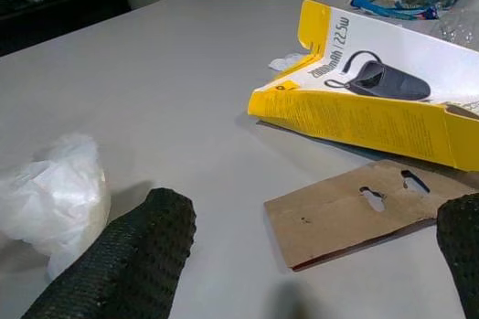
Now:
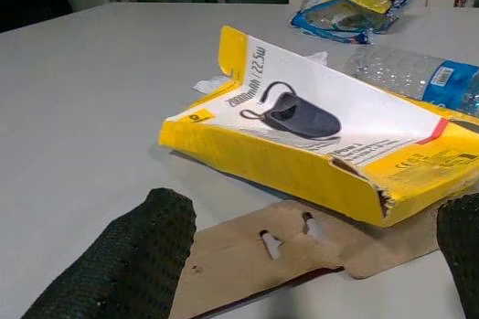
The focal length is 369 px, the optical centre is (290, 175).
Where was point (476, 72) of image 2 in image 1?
out of view
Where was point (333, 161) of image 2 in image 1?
[448, 109]
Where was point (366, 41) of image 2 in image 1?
[434, 16]
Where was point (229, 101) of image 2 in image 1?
[312, 73]
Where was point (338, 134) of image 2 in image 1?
[429, 98]
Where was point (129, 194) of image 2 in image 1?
[225, 158]
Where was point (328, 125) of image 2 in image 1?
[417, 90]
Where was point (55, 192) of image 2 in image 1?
[157, 157]
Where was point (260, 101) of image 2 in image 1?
[343, 72]
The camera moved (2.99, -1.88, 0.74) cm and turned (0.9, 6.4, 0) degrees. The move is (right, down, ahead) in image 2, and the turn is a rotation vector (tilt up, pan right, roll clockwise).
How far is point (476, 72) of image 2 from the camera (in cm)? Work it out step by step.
Same point in image 1: out of view, so can't triangulate
Depth ≈ 22.2 cm
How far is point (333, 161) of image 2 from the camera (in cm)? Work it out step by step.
Same point in image 1: (448, 109)
Lens distortion: small
With the camera's turn undone = (448, 109) rotated by (-0.9, -6.4, 0) degrees = (401, 117)
Shift in x = 401 − 333 = 68 px
Pixels from centre = 401 − 290 = 111 px
Depth = (focal length × move right − pixels from centre × move ahead) / shift = (369 × 2.99 − 111 × 0.74) / 68 = (1103.31 − 82.14) / 68 = 1021.17 / 68 = 15.0 cm
